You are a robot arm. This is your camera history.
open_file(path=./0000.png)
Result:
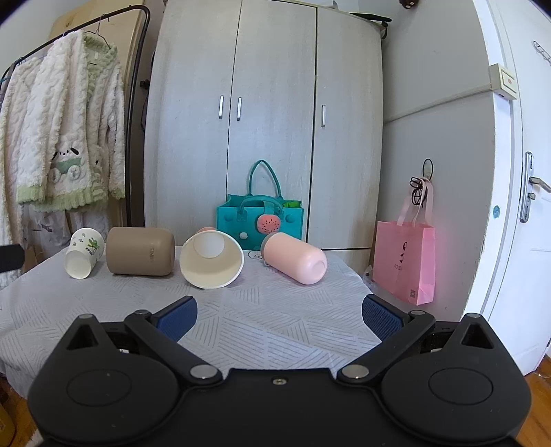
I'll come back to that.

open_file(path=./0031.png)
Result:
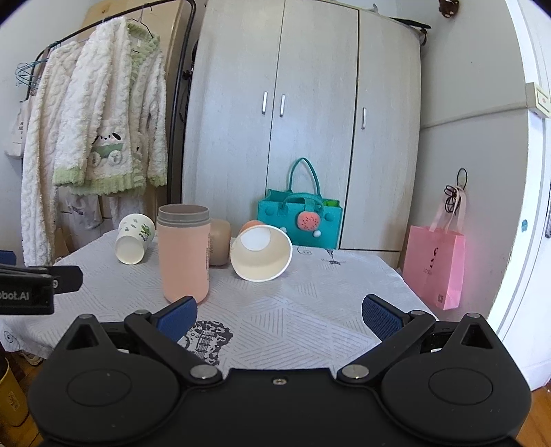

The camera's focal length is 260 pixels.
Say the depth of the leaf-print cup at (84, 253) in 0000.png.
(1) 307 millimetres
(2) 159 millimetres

1

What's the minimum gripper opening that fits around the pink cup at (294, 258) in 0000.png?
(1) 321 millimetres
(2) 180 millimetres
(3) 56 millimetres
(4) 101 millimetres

3

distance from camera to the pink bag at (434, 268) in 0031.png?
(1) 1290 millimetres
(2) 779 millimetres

2

